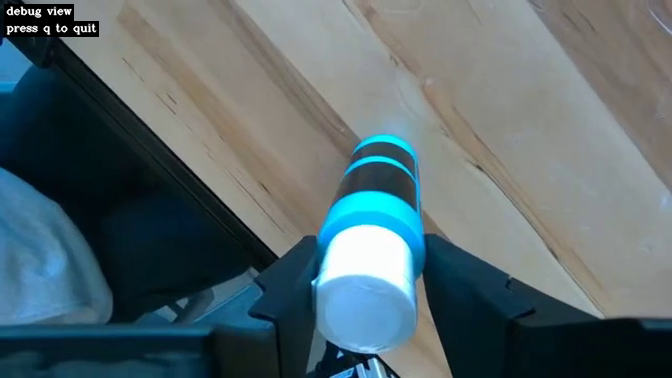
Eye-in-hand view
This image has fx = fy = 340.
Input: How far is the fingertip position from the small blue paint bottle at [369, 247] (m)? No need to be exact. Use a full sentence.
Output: The distance from the fingertips to the small blue paint bottle at [369, 247] is 0.02 m.
